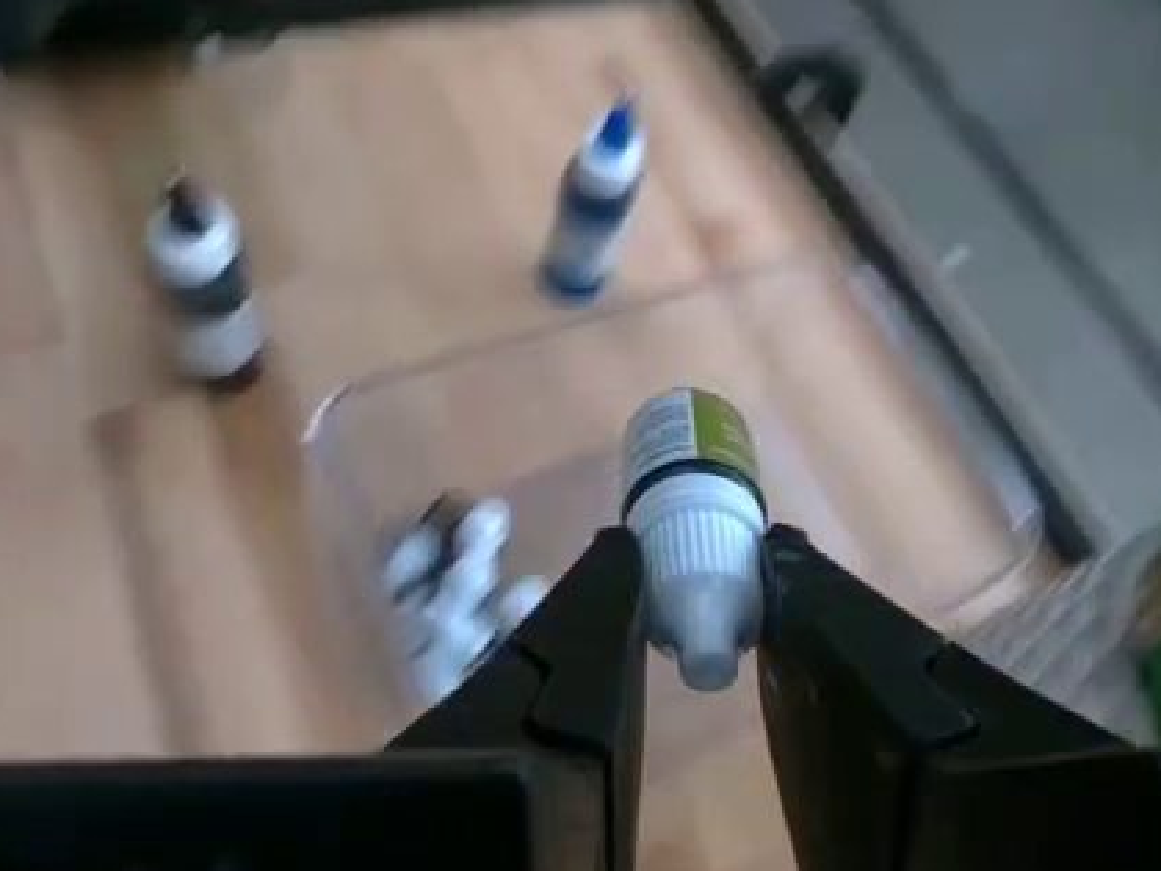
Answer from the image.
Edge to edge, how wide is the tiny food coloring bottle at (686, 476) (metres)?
0.014 m

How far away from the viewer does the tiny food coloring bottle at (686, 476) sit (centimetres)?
11.1 cm

